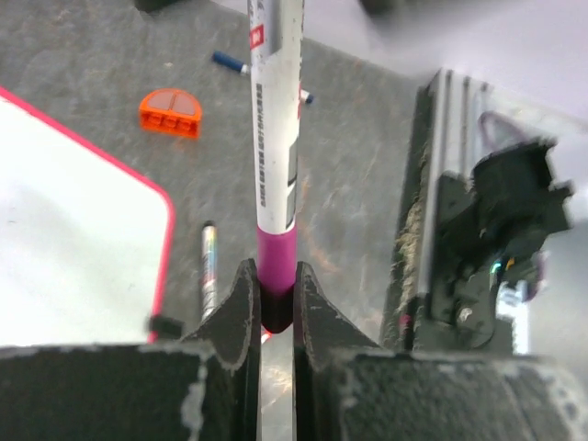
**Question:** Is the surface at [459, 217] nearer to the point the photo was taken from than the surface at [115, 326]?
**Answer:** No

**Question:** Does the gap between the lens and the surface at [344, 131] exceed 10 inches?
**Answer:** Yes

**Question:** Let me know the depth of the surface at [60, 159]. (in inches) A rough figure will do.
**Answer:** Roughly 11 inches.

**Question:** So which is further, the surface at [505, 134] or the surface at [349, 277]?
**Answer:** The surface at [505, 134] sits farther back.

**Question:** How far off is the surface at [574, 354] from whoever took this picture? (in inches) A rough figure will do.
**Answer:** It's roughly 17 inches from the lens.

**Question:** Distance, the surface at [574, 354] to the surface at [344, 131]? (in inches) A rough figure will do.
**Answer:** I'd say 14 inches.

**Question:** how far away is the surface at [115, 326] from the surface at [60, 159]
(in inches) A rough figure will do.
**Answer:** Looks like 5 inches.

